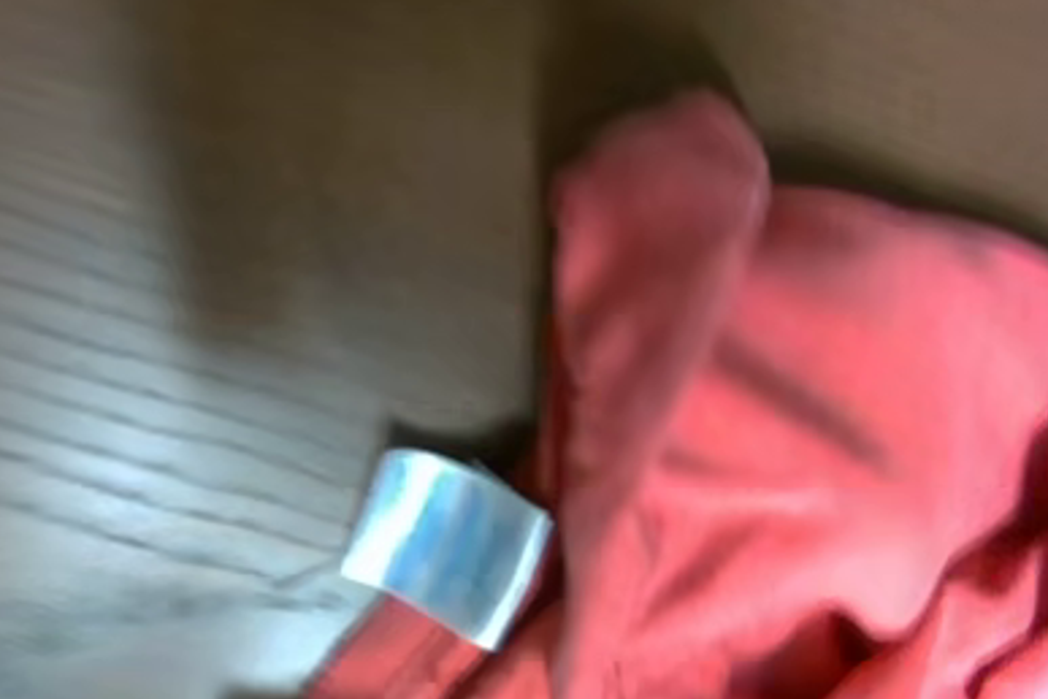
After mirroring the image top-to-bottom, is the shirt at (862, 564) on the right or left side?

right

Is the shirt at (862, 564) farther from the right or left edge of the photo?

left

